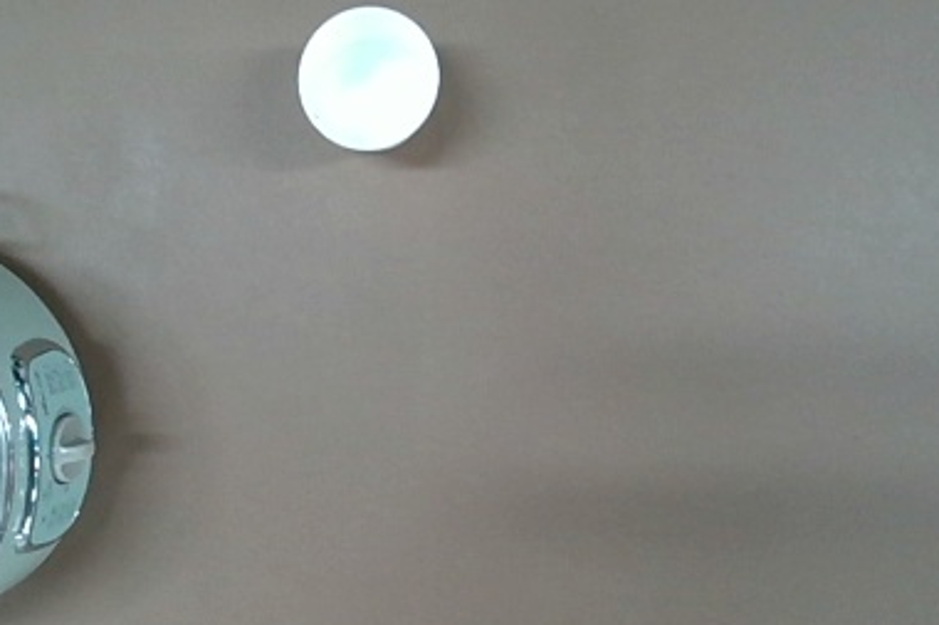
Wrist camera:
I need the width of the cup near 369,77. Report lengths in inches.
3.1 in
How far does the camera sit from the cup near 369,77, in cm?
54.2 cm
